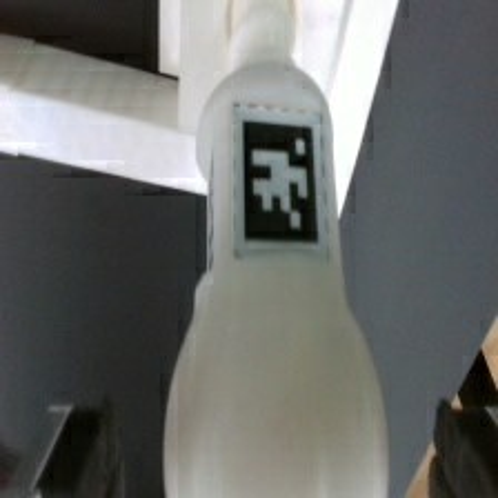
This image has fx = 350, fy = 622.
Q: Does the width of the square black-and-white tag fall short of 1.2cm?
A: no
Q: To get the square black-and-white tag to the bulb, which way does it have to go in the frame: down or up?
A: down
